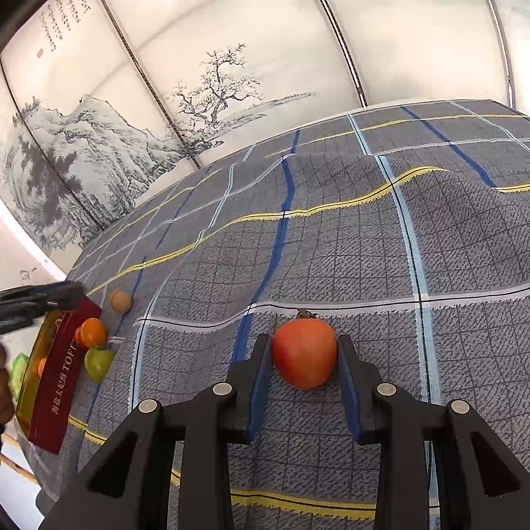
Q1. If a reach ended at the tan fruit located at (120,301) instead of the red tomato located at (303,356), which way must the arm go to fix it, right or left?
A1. right

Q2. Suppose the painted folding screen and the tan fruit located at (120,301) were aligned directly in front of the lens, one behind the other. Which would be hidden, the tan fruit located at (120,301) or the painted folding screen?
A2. the painted folding screen

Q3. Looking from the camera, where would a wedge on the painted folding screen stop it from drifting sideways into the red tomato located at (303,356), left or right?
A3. right

